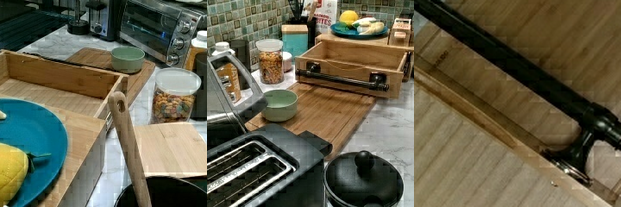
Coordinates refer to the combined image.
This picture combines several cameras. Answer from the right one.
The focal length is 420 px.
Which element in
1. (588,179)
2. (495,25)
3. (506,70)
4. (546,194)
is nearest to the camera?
(588,179)

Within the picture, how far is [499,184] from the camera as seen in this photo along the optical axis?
442 millimetres

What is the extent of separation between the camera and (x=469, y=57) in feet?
1.550

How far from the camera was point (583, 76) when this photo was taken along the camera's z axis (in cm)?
44.5

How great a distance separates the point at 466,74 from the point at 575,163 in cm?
17.7

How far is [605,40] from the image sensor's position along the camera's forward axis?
44.2cm

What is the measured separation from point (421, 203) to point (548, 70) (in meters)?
0.189

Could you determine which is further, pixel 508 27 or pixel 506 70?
pixel 508 27

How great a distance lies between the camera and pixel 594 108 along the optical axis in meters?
0.370

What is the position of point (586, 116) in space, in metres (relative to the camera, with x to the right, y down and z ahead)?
(0.060, 0.012, 0.368)

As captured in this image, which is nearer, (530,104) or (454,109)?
(454,109)

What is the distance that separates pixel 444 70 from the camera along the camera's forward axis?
0.477 m

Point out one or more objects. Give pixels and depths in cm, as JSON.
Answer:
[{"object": "black bar handle", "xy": [499, 56], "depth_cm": 39.2}]

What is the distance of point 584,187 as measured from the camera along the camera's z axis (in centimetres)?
33.9

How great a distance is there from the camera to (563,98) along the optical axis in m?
0.376

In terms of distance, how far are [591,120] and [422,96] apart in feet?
0.632

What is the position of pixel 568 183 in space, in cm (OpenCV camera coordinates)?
(4.1, 6.5, 34.1)

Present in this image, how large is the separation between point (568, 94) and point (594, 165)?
9.9 centimetres
